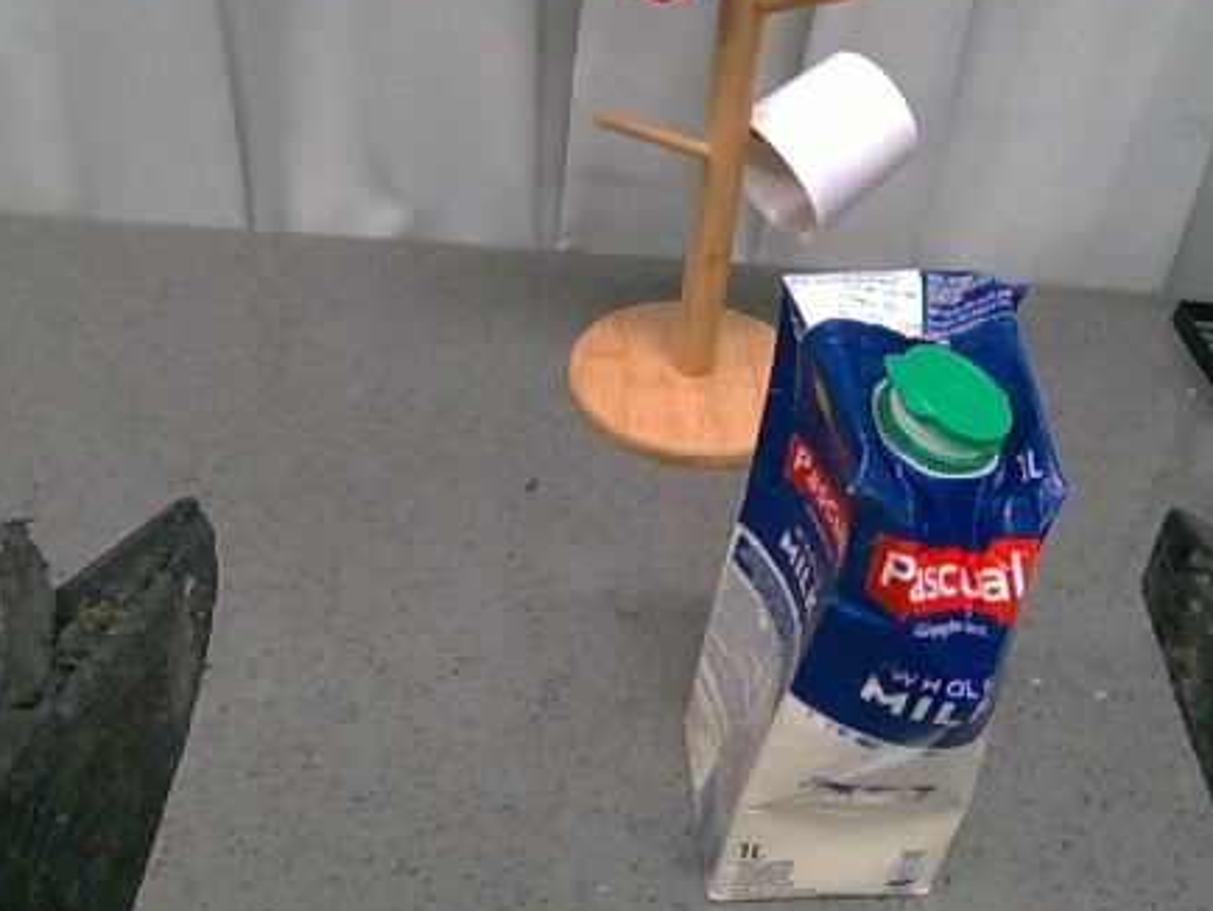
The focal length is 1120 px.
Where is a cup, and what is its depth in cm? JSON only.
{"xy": [828, 138], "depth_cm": 50.7}
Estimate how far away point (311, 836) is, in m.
0.370
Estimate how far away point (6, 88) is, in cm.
66.8
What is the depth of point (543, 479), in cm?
52.7
